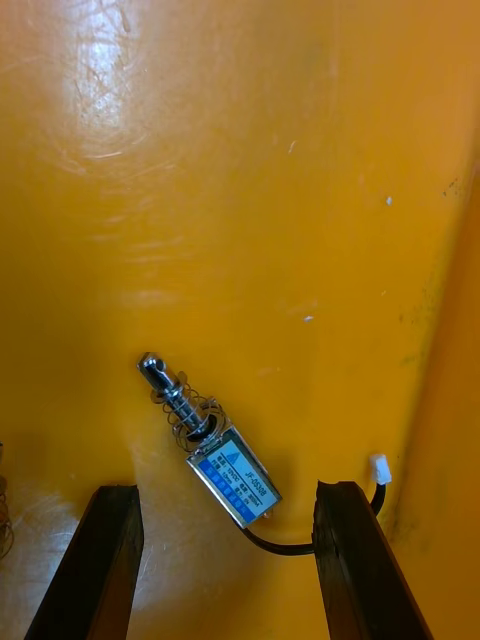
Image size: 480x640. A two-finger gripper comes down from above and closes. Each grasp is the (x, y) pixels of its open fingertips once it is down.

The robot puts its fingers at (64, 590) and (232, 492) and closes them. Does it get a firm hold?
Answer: No

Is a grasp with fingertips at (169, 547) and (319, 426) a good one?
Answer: Yes

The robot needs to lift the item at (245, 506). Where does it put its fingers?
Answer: [[142, 472], [261, 385]]

